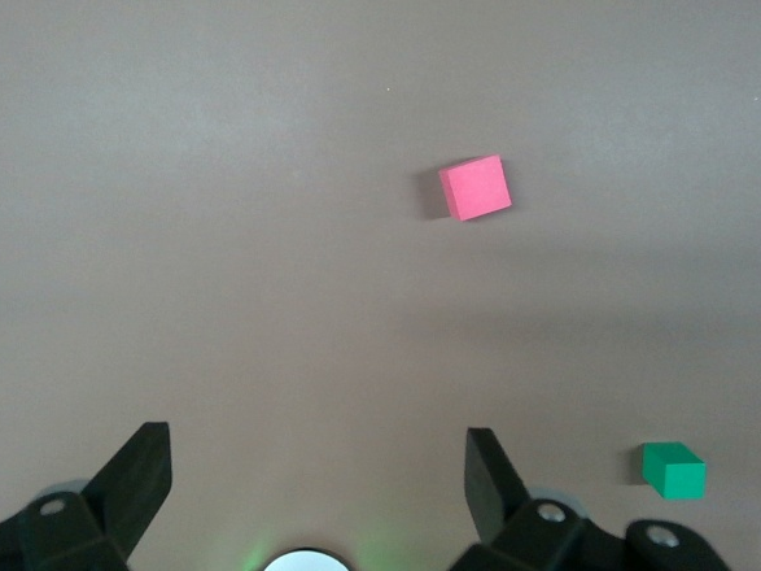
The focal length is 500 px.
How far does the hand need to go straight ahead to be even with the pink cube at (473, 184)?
40.8 cm.
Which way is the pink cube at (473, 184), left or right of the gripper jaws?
Right.
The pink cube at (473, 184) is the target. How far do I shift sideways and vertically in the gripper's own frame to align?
Right by 14.7 cm, up by 11.6 cm.
